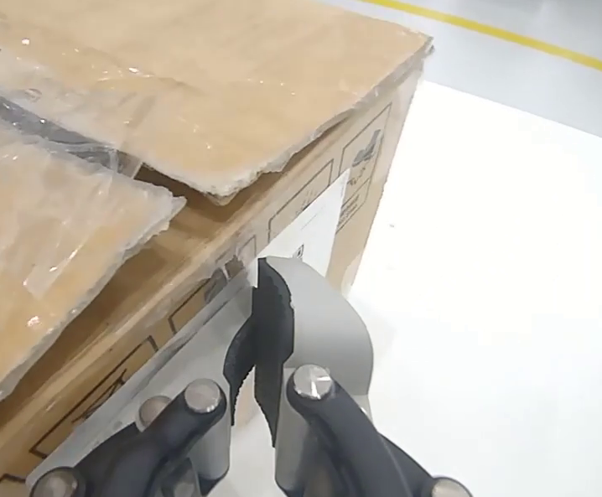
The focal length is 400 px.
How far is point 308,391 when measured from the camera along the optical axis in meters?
0.082

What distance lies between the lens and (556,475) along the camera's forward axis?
0.218 meters

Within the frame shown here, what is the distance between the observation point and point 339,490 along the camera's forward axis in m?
0.070

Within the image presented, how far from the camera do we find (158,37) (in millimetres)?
142

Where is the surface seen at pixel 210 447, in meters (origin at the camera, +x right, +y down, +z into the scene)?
(-0.019, 0.041, 0.078)

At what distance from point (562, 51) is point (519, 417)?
6.987 feet

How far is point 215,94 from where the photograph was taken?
12.0 centimetres

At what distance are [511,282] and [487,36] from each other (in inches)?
77.64

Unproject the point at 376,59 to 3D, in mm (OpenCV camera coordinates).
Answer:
(24, -63, 143)

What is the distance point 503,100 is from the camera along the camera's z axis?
1.594 metres

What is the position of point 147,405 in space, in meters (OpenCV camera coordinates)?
(-0.033, 0.033, 0.080)

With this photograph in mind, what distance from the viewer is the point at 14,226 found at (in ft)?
0.283

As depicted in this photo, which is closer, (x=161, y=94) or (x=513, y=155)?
(x=161, y=94)

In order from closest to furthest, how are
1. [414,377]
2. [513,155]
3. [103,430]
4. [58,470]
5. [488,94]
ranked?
[58,470], [103,430], [414,377], [513,155], [488,94]

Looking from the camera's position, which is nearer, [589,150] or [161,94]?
[161,94]

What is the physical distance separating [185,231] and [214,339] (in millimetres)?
29

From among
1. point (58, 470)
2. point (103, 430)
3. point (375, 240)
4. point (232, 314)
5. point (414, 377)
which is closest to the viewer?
point (58, 470)

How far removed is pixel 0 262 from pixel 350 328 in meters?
0.081

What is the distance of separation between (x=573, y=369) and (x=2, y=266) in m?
0.306

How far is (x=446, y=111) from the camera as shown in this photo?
1.367ft

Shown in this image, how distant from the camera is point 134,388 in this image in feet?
0.297

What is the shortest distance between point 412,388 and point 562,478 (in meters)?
0.093

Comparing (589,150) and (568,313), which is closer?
(568,313)
